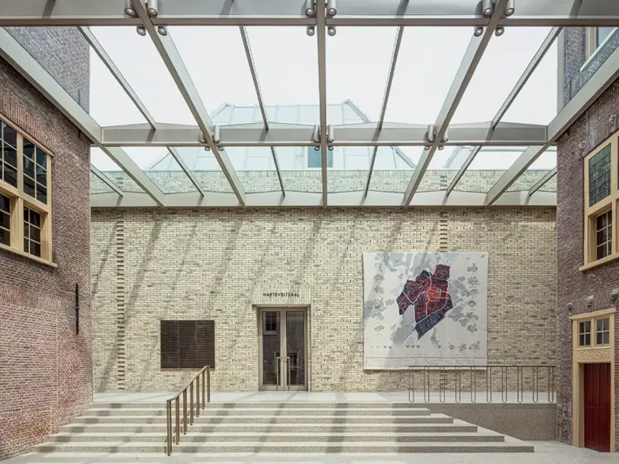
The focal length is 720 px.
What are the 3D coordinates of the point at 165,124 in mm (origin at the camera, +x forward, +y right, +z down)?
(12713, -2524, -1898)

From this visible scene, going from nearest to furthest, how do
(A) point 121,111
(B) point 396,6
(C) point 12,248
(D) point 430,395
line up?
1. (B) point 396,6
2. (C) point 12,248
3. (A) point 121,111
4. (D) point 430,395

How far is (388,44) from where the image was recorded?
31.7ft

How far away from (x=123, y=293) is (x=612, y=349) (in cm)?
1124

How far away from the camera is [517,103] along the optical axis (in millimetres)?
11594

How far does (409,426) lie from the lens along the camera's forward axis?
1184 cm

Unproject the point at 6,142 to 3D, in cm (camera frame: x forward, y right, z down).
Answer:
(1022, -426, -126)

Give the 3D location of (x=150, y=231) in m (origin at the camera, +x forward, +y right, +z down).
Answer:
(17.48, -3.85, -0.02)

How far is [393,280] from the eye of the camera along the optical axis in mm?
17084

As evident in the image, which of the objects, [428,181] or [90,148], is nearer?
[90,148]

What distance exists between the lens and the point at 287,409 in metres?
12.8

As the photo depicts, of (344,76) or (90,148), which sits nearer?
(344,76)

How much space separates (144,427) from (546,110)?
8663 mm

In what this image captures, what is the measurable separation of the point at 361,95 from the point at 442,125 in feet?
4.91

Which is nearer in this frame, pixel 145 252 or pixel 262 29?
pixel 262 29

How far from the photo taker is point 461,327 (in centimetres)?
1681

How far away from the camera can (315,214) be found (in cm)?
1746

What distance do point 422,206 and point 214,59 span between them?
843 cm

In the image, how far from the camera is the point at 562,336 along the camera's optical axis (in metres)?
12.8

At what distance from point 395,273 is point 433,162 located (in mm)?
2932

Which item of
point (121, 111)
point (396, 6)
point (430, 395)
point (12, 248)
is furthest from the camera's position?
point (430, 395)

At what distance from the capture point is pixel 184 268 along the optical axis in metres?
17.4

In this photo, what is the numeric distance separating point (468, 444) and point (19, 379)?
22.1ft
